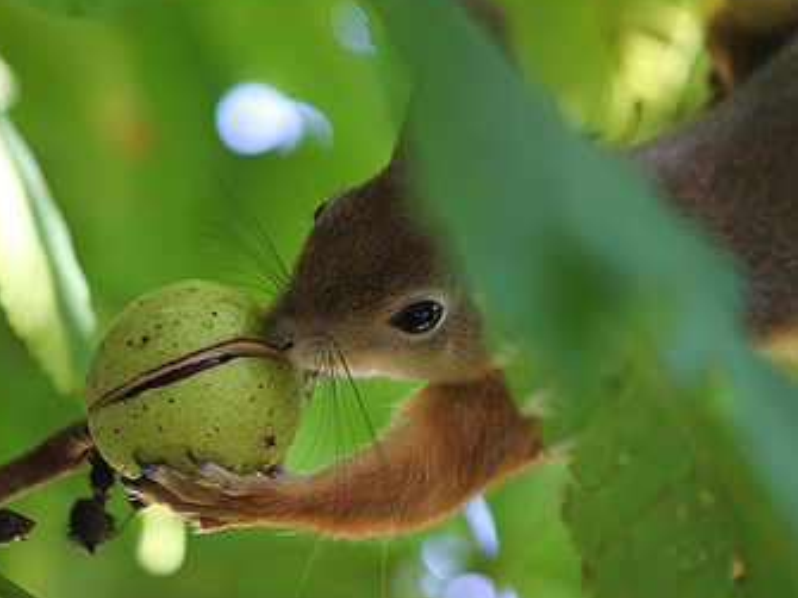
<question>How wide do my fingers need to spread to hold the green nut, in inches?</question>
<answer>1.5 inches.</answer>
